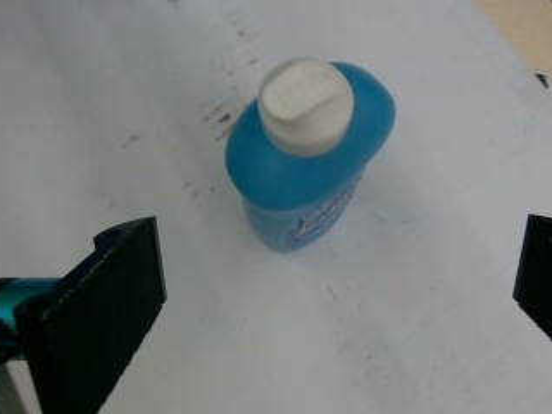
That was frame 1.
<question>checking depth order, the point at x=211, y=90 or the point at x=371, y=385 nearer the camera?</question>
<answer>the point at x=371, y=385</answer>
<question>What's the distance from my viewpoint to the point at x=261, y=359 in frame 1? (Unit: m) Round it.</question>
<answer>roughly 0.29 meters</answer>
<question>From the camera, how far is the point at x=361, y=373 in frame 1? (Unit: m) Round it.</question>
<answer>roughly 0.28 meters</answer>
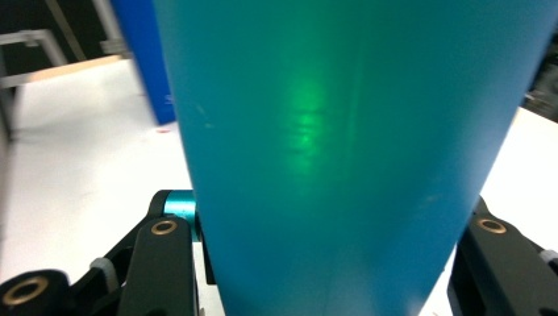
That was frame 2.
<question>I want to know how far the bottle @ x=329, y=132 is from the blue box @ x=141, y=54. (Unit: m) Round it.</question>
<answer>roughly 0.29 meters</answer>
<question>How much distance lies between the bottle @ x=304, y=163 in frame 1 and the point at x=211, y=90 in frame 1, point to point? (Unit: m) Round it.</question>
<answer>roughly 0.23 meters</answer>
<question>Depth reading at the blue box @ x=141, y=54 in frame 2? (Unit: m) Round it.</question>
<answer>roughly 0.28 meters</answer>
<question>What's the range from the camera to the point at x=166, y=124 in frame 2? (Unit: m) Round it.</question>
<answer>roughly 0.33 meters</answer>
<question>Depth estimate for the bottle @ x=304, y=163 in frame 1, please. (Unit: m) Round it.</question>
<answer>roughly 0.14 meters</answer>
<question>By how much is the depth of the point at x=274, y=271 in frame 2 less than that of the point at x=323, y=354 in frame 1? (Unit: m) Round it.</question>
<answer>0.22 meters</answer>
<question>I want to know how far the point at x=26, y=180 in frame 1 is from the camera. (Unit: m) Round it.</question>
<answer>roughly 0.33 meters</answer>
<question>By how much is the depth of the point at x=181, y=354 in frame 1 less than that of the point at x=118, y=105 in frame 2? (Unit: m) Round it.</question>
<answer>0.07 meters</answer>
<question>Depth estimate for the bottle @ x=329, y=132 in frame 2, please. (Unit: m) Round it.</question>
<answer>roughly 0.04 meters</answer>
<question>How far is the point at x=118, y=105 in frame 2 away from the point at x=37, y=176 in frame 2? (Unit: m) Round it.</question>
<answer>roughly 0.13 meters</answer>
